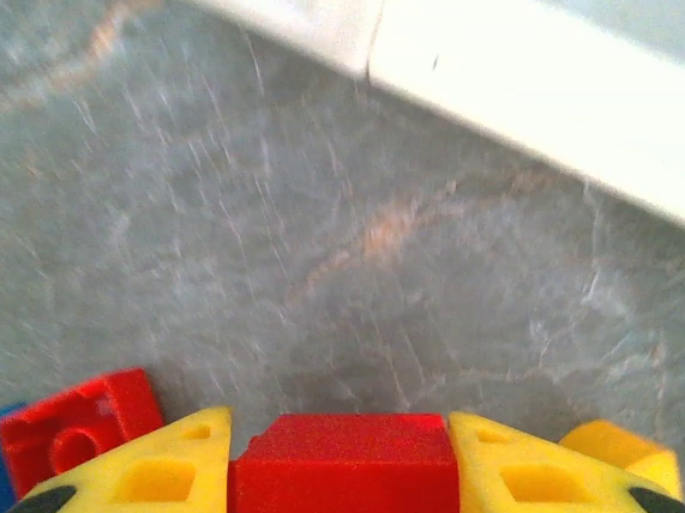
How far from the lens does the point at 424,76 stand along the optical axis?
111 mm

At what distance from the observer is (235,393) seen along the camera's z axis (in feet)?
0.452

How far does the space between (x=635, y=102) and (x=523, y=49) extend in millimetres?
26

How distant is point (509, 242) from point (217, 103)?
0.100m

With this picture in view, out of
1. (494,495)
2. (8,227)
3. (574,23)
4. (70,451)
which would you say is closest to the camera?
(494,495)

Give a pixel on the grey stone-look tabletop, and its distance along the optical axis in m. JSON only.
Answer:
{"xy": [322, 217], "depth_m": 0.142}

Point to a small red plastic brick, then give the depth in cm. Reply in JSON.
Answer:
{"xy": [342, 492], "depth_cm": 7.3}

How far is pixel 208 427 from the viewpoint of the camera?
82 mm

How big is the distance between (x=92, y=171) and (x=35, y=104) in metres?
0.031

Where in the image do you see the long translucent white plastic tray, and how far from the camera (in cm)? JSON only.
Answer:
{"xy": [536, 74], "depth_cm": 10.2}

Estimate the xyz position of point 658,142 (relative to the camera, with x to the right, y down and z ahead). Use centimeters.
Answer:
(6.9, -2.5, 10.0)

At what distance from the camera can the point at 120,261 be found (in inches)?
5.72

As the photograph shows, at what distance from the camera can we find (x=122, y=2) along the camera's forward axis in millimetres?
156

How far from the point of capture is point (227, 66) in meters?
0.150

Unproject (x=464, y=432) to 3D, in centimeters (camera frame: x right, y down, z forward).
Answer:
(2.1, 3.0, 8.0)

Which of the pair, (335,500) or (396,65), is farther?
(396,65)

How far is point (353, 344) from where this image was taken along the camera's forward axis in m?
0.137

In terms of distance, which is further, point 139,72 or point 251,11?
point 139,72

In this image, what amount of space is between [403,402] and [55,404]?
9.2 centimetres

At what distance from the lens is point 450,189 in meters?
0.140
